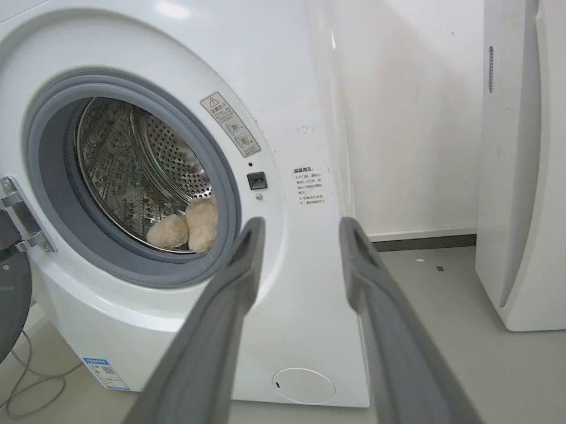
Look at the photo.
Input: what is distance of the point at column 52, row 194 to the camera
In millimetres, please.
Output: 479
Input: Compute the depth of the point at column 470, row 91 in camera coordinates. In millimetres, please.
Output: 686
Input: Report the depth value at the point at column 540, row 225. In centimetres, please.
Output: 45.8
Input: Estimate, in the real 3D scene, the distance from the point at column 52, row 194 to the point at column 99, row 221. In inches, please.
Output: 3.8
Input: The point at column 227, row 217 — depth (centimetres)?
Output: 40.7
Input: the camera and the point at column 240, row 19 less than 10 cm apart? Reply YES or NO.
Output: NO
